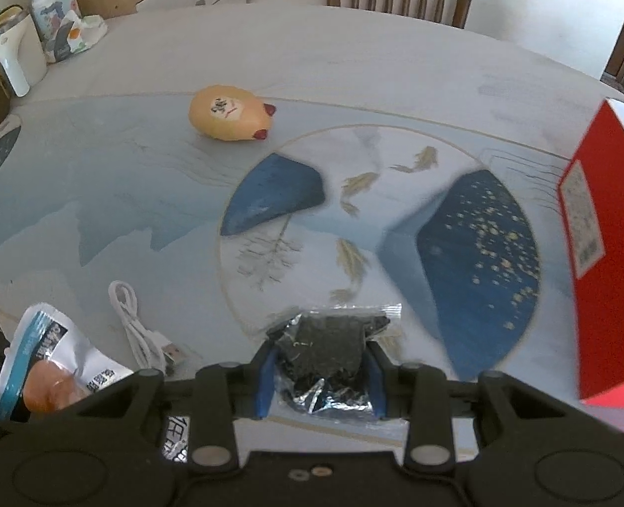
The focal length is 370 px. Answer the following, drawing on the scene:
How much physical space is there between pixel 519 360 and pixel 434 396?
0.569 feet

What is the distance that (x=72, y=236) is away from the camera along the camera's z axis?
27.1 centimetres

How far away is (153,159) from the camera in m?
0.318

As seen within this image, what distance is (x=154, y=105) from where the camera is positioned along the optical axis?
0.369 meters

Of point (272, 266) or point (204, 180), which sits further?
point (204, 180)

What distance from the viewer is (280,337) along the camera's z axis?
0.440 feet

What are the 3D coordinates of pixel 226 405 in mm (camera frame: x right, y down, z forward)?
(-19, 34, 77)

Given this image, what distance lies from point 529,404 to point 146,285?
9.53 inches

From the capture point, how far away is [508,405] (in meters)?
0.069

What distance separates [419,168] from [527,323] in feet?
0.509

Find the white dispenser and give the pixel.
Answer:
[15,55]

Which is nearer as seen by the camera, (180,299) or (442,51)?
(180,299)

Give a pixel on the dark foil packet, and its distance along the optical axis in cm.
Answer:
(326, 351), 12.8 cm

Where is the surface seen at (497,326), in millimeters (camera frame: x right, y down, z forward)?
(124, 48, 223)

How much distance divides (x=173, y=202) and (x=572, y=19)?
129.7cm

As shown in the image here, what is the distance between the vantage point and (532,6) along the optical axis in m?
0.827

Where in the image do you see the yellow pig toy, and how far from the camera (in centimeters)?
[229,114], 28.6 centimeters

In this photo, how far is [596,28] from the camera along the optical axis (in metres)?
0.780

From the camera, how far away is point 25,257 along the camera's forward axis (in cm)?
26.1

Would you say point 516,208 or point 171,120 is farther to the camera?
point 171,120
